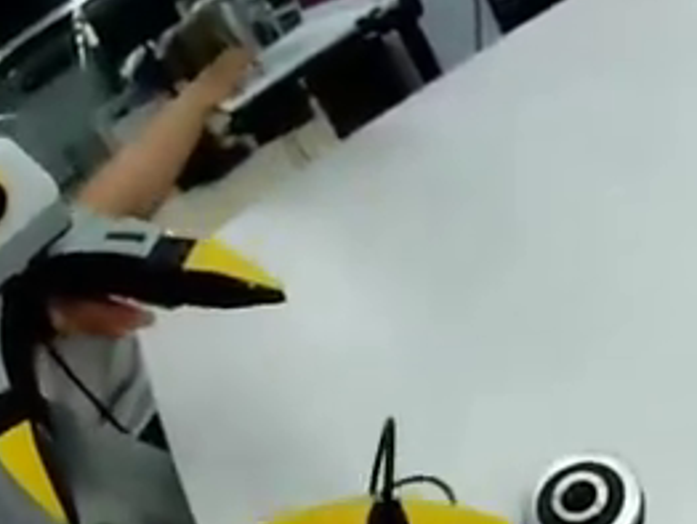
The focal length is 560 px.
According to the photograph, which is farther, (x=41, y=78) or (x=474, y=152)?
(x=41, y=78)

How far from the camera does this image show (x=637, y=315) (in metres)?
0.241

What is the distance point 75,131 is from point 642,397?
4.579 meters

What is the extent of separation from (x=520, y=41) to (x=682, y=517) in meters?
0.644

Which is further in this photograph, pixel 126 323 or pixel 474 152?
pixel 474 152

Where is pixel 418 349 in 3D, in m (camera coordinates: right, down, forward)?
(0.038, 0.048, 0.301)

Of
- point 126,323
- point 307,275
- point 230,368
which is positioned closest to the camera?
point 126,323

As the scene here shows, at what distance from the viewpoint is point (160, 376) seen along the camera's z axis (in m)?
0.410

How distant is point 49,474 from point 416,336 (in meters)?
0.202

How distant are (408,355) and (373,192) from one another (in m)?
0.219

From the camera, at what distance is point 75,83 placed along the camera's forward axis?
397.8 centimetres

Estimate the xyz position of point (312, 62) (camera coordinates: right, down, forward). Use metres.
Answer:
(-0.044, -0.233, 0.630)

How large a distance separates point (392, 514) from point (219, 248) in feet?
0.560

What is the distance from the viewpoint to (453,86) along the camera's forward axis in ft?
2.064

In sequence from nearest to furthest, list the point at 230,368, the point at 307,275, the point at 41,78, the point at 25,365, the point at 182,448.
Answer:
1. the point at 25,365
2. the point at 182,448
3. the point at 230,368
4. the point at 307,275
5. the point at 41,78

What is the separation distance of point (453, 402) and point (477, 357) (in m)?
0.029

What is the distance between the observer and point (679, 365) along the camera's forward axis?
20.6 centimetres

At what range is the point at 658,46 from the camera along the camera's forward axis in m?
0.459

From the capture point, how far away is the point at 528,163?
0.404 m

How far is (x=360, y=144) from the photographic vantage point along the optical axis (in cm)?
60.8

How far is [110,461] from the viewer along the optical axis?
321 mm

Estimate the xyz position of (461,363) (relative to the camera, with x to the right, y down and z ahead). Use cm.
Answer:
(5.6, 5.1, 27.7)

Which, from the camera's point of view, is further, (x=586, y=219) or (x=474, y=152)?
(x=474, y=152)
